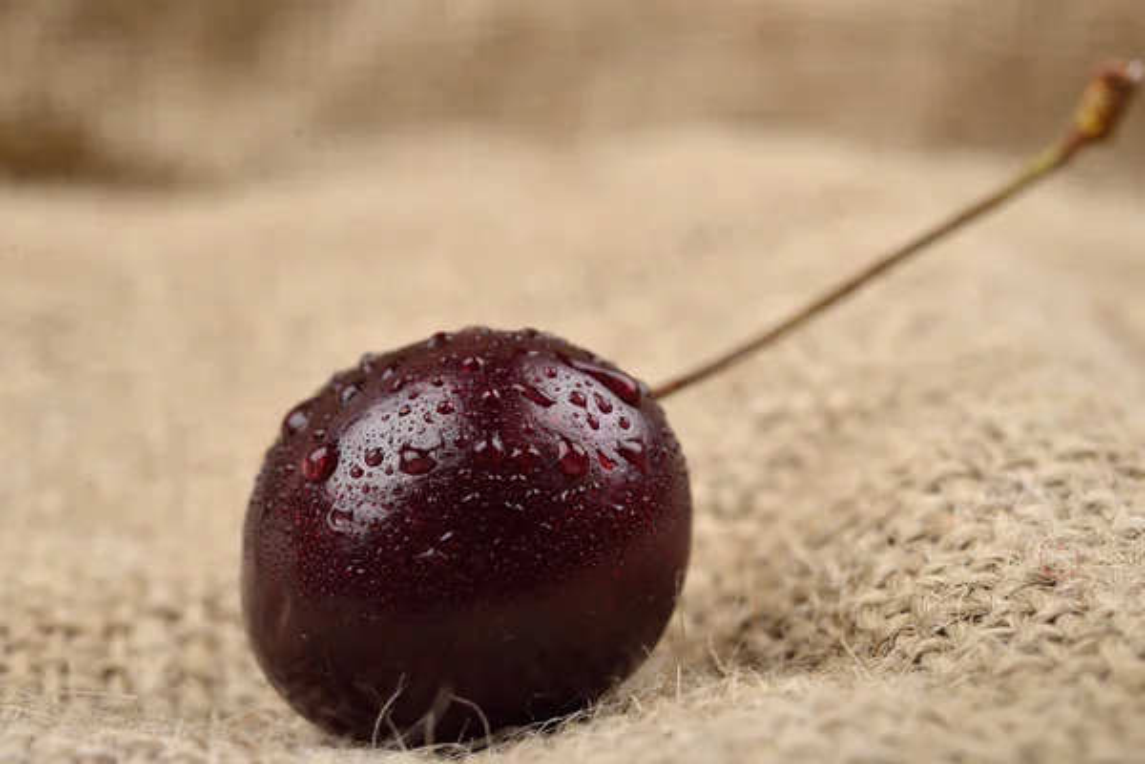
<question>Find the real distance, not the image one, between the cherry stem at (x=1039, y=169) and the ripe cherry fruit at (x=495, y=520).</question>
<answer>Looks like 0.044 m.</answer>
<question>Find the real distance, not the image one, between the spot at (x=386, y=593) and the spot at (x=1010, y=510).</question>
<answer>Looks like 0.036 m.</answer>
<question>Find the real distance, not the image one, between the spot at (x=35, y=562) and the spot at (x=842, y=593).</question>
<answer>Looks like 0.052 m.</answer>
<question>the depth at the ripe cherry fruit at (x=495, y=520)?</question>
<answer>Its depth is about 0.100 m.</answer>
<question>What distance is the cherry stem from the camera at?</question>
<answer>It's 0.124 m away.</answer>
